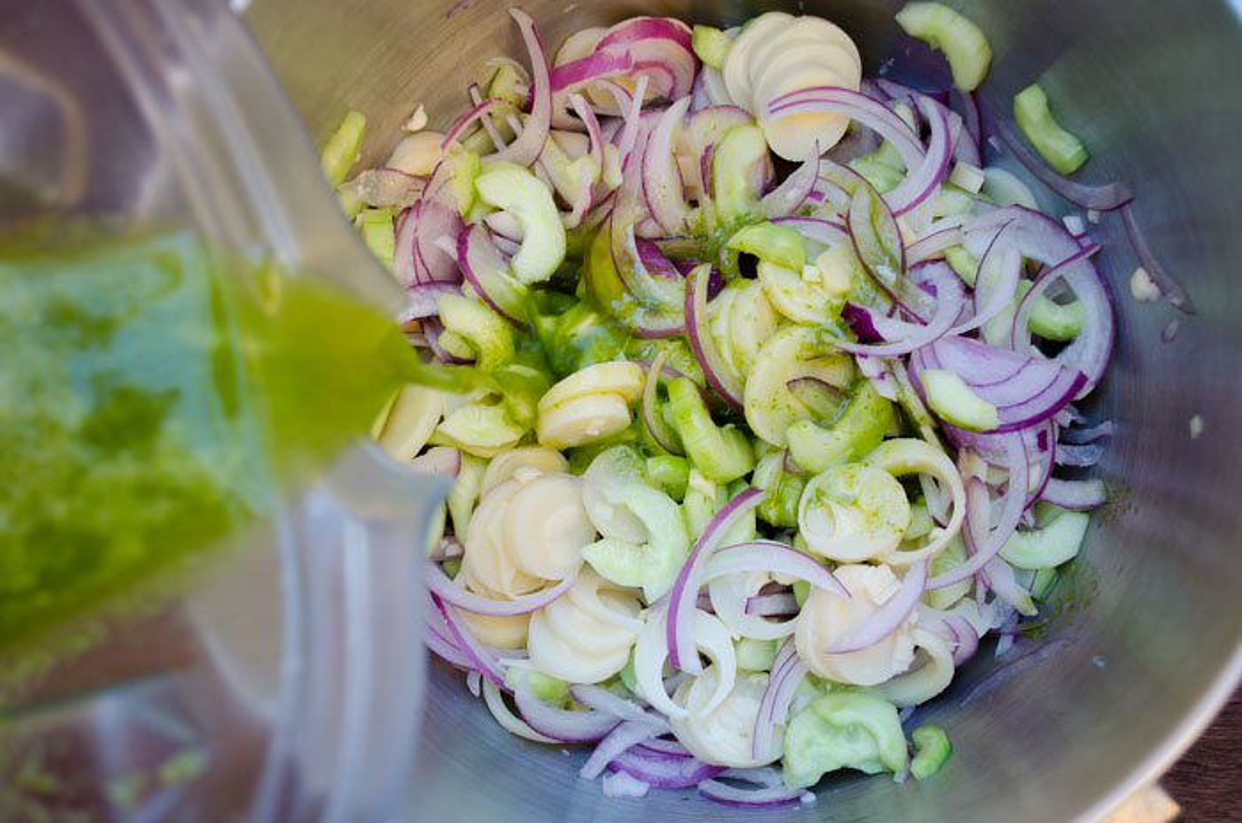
depth of the sliced red onion located at (1077, 279): 16.7 inches.
the sliced red onion located at (1077, 279) to the sliced celery located at (707, 435) dist: 4.5 inches.
depth of the sliced celery located at (707, 435): 16.4 inches.
farther from viewpoint the green celery piece located at (841, 431) vs pixel (183, 478): The green celery piece located at (841, 431).
pixel (377, 11) observed depth: 16.5 inches.
